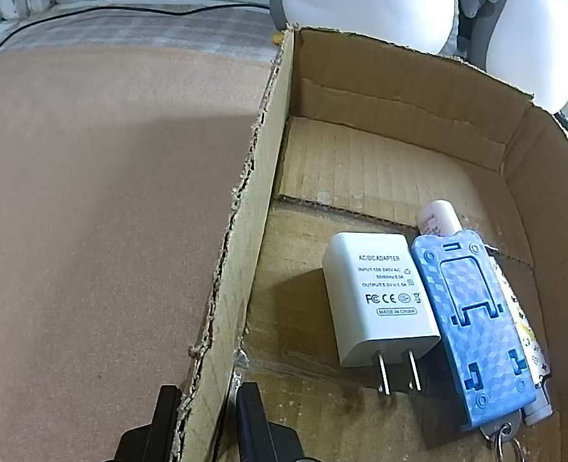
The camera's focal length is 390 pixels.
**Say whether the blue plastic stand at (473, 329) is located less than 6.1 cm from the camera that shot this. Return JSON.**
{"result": false}

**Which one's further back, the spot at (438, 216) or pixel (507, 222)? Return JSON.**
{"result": "pixel (507, 222)"}

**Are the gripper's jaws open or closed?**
Open, around the cardboard wall

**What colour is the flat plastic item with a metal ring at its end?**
Blue

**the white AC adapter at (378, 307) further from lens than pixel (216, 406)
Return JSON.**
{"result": true}

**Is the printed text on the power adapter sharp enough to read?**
Yes, mostly readable

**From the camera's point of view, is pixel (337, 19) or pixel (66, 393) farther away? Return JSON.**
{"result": "pixel (337, 19)"}

